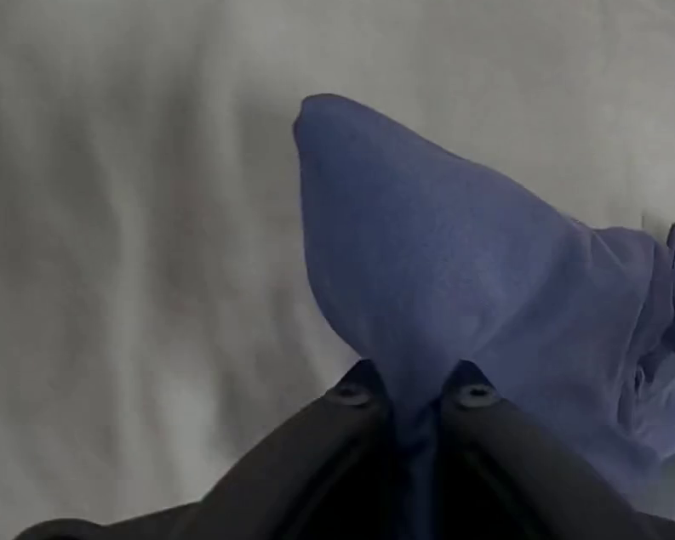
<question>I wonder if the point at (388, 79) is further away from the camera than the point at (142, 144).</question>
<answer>Yes.</answer>
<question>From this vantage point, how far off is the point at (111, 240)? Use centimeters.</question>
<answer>Around 18.4 cm.</answer>
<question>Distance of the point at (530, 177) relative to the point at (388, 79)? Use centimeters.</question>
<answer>Around 11.7 cm.</answer>
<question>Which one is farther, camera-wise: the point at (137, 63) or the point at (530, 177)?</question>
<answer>The point at (530, 177).</answer>
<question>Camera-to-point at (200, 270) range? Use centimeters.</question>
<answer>Around 19.9 cm.</answer>
